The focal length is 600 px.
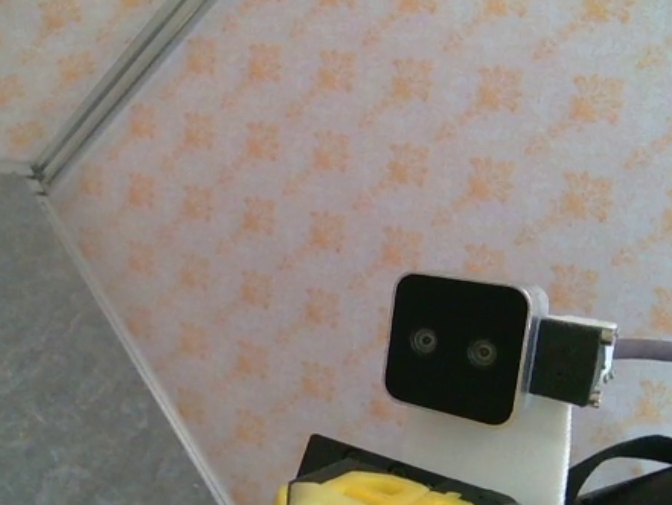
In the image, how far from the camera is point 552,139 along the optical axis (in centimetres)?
64.7

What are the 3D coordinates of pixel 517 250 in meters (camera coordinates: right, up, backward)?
(0.192, 0.000, -0.662)

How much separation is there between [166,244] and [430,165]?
0.37 meters

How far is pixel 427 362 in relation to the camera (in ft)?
0.59

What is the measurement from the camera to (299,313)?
2.476ft

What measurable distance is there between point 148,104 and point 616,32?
22.24 inches

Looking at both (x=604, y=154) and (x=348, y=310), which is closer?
(x=604, y=154)

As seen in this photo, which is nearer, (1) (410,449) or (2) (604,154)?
(1) (410,449)

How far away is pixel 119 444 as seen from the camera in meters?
0.64

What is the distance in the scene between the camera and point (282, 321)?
76.3 cm

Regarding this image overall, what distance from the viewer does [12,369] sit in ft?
1.93

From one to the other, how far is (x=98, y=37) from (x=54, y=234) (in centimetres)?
25.8

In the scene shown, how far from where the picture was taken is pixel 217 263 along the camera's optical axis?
0.79 meters

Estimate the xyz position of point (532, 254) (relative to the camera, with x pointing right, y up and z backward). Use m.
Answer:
(0.207, -0.003, -0.658)

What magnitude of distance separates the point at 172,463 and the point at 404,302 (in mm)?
591

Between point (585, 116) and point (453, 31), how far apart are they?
0.17 metres

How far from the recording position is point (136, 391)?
28.03 inches

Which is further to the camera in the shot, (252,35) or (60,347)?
(252,35)

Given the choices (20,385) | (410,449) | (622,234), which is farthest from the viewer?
(622,234)

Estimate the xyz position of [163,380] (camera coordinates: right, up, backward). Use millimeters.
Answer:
(-248, -184, -833)

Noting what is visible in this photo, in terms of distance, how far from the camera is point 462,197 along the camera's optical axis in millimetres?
680

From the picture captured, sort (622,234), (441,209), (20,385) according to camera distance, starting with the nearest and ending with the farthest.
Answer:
(20,385) < (622,234) < (441,209)

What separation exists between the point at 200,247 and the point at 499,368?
67.2 centimetres
